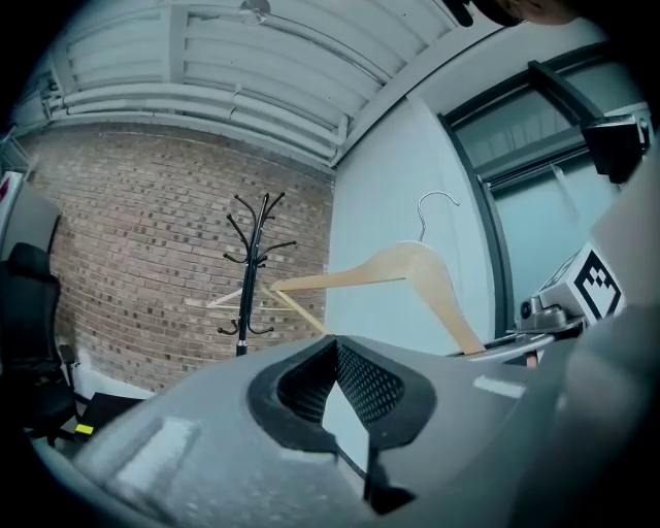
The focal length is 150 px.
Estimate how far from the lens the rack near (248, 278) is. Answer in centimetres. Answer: 64.6
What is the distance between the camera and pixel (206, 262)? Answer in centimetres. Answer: 87.7
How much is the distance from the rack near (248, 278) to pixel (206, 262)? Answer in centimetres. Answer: 52.0
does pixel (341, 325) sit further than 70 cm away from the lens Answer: Yes
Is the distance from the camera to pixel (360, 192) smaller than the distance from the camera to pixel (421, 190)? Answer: No
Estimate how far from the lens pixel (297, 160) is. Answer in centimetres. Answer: 137.4
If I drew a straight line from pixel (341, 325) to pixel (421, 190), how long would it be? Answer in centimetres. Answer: 95.4
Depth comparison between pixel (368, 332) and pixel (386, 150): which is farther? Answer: pixel (386, 150)
